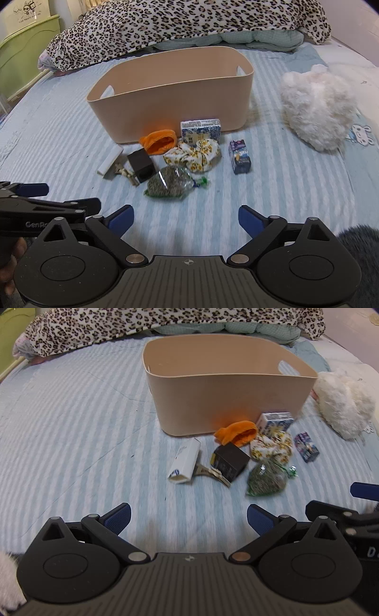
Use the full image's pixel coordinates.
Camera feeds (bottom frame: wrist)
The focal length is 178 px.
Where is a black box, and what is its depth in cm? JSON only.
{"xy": [230, 459], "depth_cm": 22.5}
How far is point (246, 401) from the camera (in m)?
0.230
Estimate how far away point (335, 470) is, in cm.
25.3
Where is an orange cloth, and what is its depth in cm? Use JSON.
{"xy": [237, 432], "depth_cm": 25.0}
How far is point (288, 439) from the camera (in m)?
0.255
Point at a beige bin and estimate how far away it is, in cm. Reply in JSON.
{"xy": [227, 402], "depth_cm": 22.7}
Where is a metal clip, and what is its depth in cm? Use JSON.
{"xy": [212, 472], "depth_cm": 23.0}
